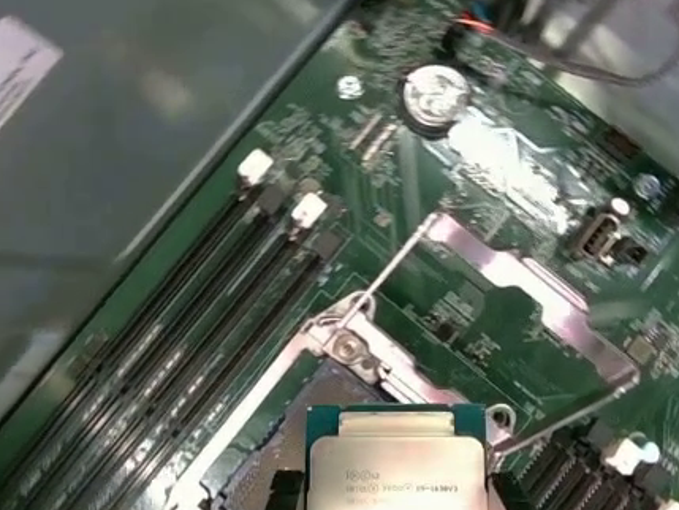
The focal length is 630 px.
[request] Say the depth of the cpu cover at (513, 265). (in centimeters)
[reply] 19.6cm
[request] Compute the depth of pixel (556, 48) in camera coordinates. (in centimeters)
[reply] 21.9cm
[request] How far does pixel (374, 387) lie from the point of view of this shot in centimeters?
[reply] 19.3cm
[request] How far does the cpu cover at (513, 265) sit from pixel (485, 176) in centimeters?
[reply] 3.0cm
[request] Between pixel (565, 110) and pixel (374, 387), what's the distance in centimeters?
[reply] 10.8cm
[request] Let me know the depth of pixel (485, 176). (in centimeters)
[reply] 19.9cm
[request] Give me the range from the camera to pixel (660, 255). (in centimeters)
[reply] 19.7cm
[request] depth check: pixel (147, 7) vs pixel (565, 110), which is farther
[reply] pixel (565, 110)
